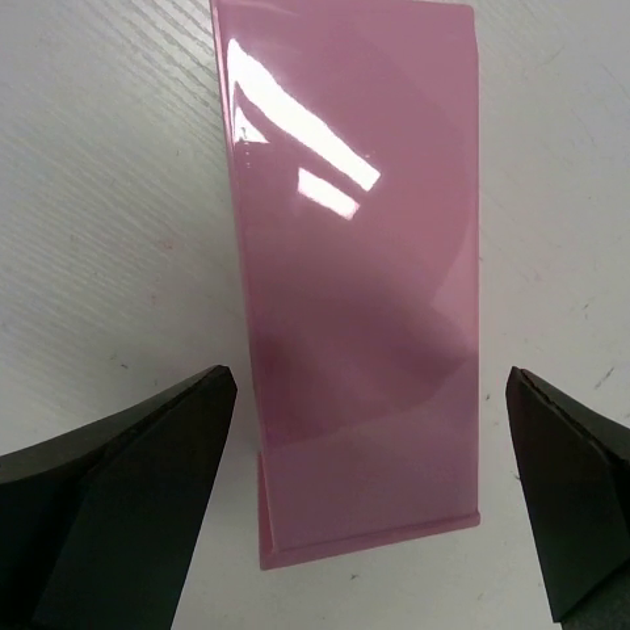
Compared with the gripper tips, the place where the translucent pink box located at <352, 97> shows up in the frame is higher.
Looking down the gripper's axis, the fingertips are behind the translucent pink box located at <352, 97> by 2.0in.
